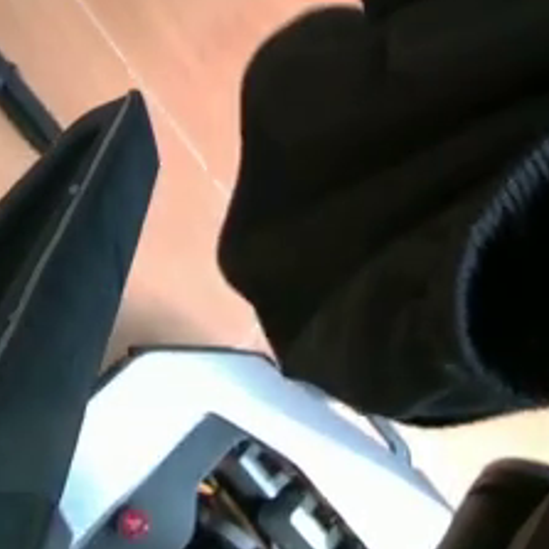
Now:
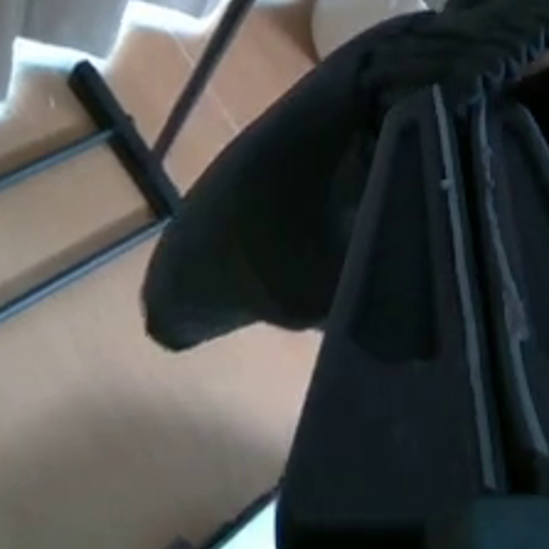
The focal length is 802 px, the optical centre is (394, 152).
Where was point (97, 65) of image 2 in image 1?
out of view
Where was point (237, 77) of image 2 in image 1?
out of view
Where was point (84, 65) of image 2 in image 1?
out of view
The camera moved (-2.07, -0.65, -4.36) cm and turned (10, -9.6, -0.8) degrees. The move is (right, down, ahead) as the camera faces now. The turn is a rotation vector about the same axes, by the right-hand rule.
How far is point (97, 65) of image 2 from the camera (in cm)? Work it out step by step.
Match in image 1: out of view, so can't triangulate
Depth: about 124.1 cm
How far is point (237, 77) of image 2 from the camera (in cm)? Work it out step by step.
Match in image 1: out of view, so can't triangulate
Depth: about 137.1 cm
